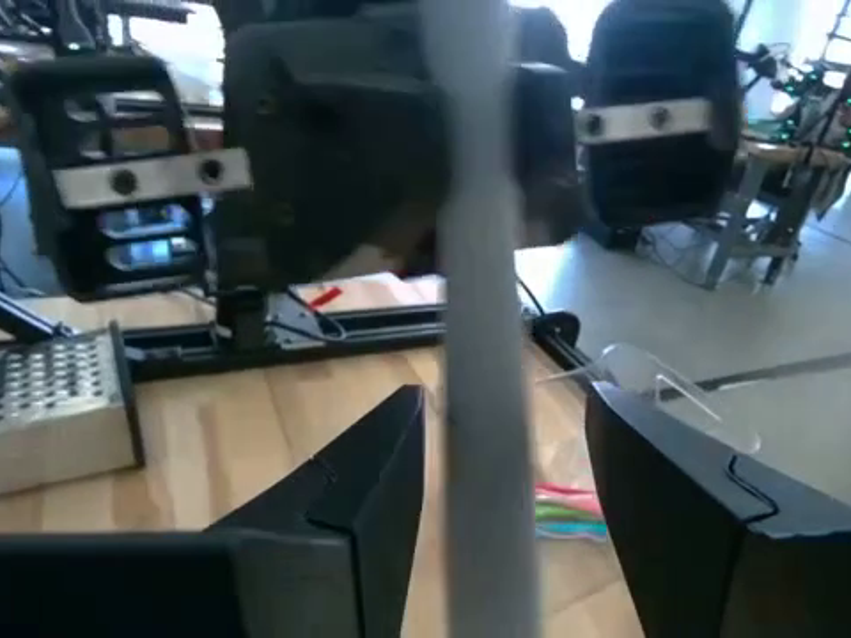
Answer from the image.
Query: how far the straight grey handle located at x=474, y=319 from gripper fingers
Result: 2.2 cm.
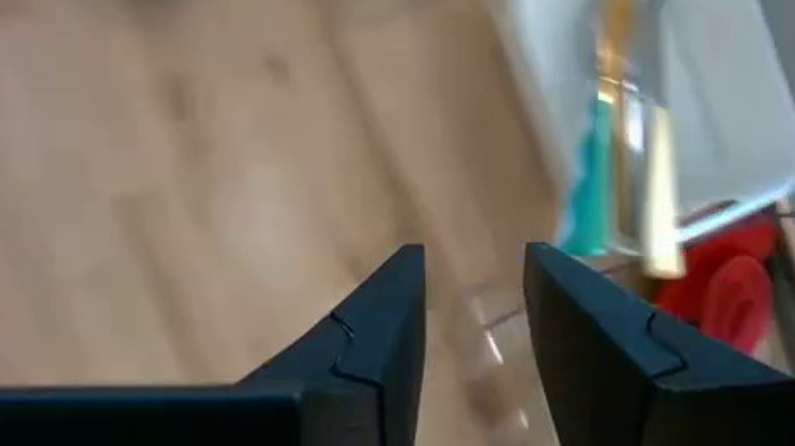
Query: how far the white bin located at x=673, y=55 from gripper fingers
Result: 34.6 cm.
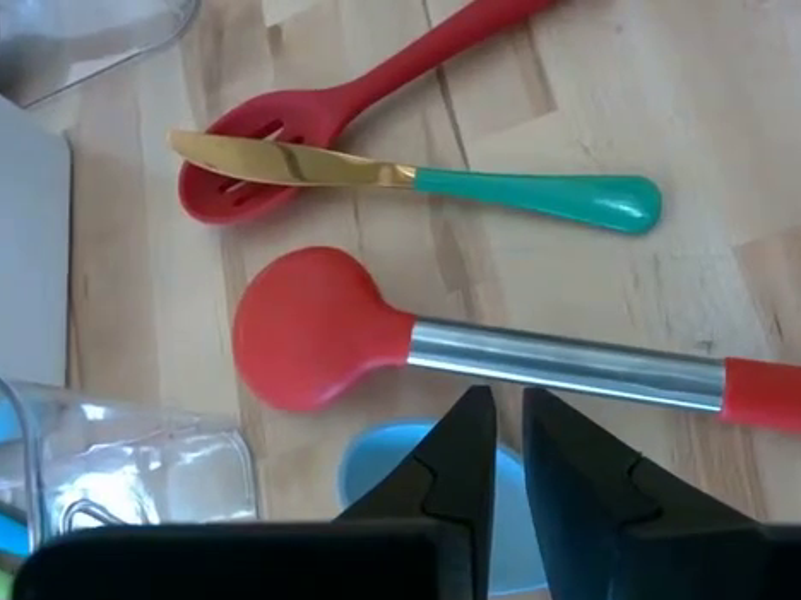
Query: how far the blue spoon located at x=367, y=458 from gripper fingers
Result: 11.5 cm.
